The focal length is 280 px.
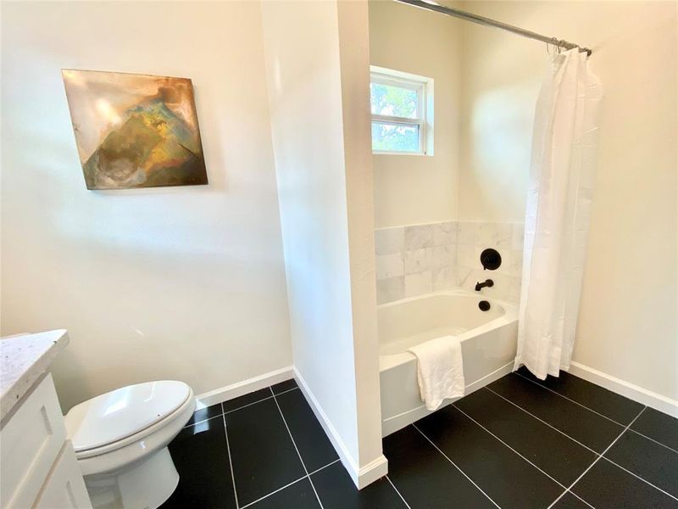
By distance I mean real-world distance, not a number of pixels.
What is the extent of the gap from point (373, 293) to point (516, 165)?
1.63 m

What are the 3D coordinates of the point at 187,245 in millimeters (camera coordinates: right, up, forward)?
(-851, 50, 1594)

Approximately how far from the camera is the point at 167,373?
166 cm

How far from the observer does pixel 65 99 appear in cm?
129

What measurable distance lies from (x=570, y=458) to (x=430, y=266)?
4.52 feet

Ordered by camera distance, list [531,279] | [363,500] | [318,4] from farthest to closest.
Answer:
[531,279], [363,500], [318,4]

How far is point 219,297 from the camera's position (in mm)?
1719

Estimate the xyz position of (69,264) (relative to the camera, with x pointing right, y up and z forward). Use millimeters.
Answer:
(-1321, -48, 1387)

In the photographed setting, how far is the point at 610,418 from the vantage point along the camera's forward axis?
1509mm

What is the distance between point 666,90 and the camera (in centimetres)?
135

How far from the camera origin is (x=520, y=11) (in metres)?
1.82

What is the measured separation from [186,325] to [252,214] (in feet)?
2.50

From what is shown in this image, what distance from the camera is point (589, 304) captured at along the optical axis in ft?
5.78

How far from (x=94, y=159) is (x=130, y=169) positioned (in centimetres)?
14

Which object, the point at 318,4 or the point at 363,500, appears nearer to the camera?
the point at 318,4

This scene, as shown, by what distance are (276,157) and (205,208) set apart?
19.9 inches

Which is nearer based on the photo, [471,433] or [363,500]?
[363,500]

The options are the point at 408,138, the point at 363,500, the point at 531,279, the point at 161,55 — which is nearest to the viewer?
the point at 363,500

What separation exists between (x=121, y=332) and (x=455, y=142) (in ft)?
8.57

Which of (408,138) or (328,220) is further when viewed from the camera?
(408,138)

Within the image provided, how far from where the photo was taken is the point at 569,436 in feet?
4.65

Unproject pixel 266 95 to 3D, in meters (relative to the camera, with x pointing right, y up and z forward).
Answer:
(-0.42, 0.93, 1.65)

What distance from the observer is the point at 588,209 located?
1.60 meters
